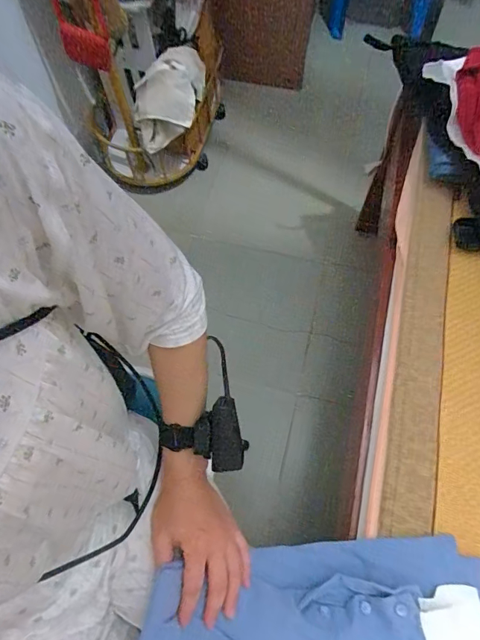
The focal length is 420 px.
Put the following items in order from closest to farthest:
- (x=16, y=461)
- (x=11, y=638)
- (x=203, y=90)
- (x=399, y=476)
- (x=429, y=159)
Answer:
(x=16, y=461) → (x=11, y=638) → (x=399, y=476) → (x=429, y=159) → (x=203, y=90)

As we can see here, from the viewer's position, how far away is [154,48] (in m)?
1.060

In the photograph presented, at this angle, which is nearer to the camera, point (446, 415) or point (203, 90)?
point (446, 415)

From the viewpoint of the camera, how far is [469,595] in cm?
44.8

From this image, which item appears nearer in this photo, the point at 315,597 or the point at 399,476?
the point at 315,597

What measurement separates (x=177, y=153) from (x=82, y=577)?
1.135 m

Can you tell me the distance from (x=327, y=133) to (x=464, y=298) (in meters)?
0.791

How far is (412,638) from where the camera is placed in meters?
0.416

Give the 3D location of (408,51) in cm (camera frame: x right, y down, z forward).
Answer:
(29.9, -47.8, 74.5)

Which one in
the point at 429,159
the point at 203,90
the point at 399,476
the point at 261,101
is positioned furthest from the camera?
the point at 261,101

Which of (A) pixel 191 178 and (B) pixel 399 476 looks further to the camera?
(A) pixel 191 178

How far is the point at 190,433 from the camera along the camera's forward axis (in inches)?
16.83

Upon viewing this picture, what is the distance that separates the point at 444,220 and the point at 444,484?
16.19 inches

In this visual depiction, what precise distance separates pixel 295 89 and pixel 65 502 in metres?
1.283

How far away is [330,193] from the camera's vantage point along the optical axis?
4.362 feet

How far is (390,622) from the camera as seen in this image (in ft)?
1.386

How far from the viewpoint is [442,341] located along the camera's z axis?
58.9cm

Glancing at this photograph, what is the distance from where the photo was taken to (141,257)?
1.012 feet

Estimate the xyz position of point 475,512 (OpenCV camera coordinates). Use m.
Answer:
(0.278, 0.227, 0.493)

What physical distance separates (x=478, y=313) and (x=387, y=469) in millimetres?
269

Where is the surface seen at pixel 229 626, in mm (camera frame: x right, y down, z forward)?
(-11, 306, 420)

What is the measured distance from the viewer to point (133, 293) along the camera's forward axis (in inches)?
12.71

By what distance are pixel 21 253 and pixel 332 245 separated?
3.700 feet
